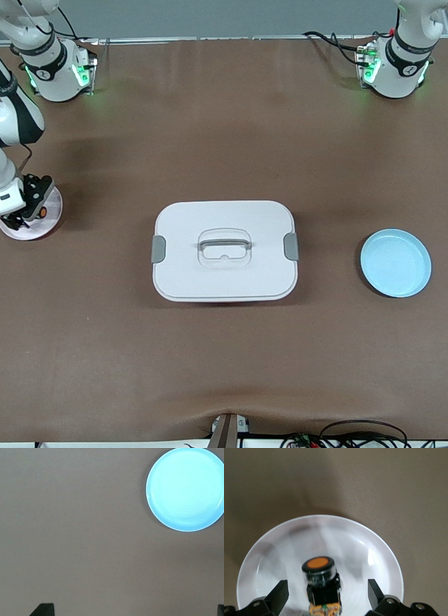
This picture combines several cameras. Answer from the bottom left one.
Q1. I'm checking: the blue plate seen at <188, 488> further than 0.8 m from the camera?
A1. No

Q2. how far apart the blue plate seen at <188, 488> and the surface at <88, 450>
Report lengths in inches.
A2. The distance is about 9.3 in.

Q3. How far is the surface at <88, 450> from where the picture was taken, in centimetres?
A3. The depth is 60.9 cm.

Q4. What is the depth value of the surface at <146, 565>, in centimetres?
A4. I'd estimate 64.4 cm.

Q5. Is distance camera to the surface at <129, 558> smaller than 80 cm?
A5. Yes

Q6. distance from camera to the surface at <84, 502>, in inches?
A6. The camera is 25.0 in from the surface at <84, 502>.

